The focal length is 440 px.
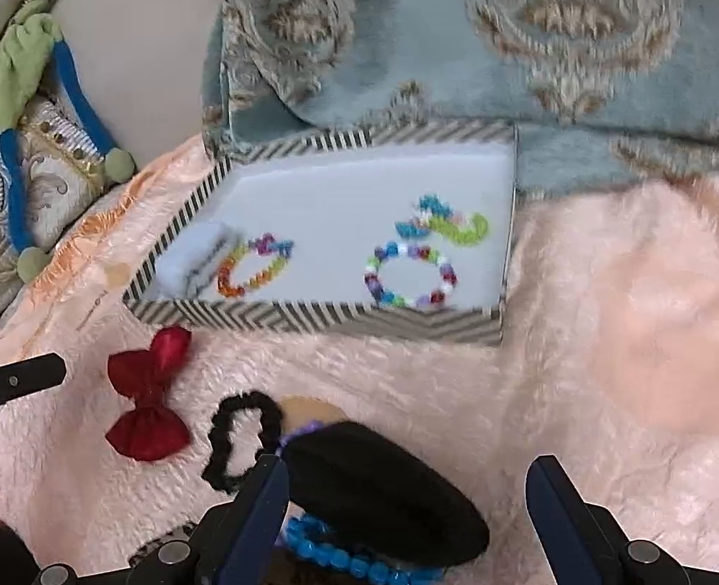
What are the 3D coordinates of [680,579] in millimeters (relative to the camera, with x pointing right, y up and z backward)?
(56, -49, -50)

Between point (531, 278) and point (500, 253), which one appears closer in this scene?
point (531, 278)

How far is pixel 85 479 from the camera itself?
27.5 centimetres

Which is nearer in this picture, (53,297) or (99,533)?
(99,533)

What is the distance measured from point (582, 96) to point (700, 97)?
118 mm

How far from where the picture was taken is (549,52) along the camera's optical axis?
352mm

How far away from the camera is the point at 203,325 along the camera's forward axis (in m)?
0.352

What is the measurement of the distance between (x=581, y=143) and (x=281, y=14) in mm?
373

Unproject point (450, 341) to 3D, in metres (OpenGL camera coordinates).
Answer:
(0.057, -0.031, -0.273)

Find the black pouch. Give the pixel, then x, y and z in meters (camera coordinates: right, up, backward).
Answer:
[390, 499], at (0.012, -0.088, -0.175)

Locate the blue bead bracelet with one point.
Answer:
[354, 560]

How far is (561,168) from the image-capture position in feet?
1.163

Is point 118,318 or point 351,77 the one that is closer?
point 118,318

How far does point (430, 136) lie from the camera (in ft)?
1.351

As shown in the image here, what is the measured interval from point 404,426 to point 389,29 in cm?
40.6

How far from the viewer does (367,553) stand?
0.176m

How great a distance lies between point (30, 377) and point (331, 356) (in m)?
0.193

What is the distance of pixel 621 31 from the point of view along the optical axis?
1.000ft

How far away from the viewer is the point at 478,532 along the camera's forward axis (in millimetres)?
152
